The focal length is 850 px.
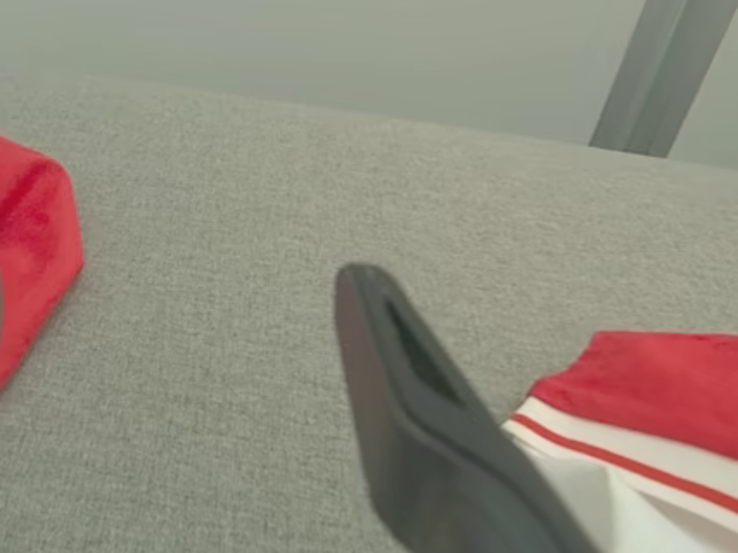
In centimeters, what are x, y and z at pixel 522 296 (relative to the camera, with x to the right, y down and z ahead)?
(5.6, 0.7, 35.0)

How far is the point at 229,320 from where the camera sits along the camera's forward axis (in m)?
0.296

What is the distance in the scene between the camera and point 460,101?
0.808 metres

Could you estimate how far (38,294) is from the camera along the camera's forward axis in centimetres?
26.6

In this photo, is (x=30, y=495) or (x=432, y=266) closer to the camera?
(x=30, y=495)

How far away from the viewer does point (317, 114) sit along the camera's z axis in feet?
1.579

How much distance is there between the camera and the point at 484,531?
7.6 centimetres

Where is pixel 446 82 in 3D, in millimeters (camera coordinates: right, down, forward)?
(66, -174, 797)

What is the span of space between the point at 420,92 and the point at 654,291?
1.520 feet

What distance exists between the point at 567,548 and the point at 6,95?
0.424 metres

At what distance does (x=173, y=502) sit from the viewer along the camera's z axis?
0.232m

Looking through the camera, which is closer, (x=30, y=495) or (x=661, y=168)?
(x=30, y=495)

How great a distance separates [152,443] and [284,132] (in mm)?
237

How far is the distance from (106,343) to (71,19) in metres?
0.551

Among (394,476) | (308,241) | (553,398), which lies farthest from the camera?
(308,241)

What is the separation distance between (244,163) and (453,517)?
0.333 meters

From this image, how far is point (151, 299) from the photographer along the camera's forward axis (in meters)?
0.295

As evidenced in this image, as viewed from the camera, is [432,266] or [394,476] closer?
[394,476]

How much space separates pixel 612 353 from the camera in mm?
287

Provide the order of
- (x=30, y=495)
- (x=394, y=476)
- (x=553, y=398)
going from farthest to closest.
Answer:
(x=553, y=398), (x=30, y=495), (x=394, y=476)

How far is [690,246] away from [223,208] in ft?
0.676

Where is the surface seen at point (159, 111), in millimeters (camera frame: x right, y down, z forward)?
(-108, -88, 436)

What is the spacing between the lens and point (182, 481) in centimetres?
23.7
